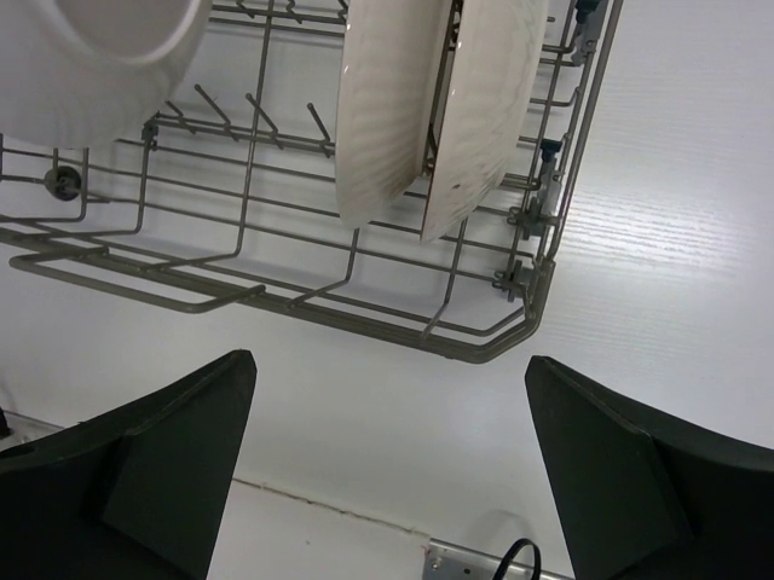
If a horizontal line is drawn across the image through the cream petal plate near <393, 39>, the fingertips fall below it.
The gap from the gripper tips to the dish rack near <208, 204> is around 15 inches.
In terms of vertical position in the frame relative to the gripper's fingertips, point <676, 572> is further down.
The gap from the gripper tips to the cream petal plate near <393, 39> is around 6 inches.
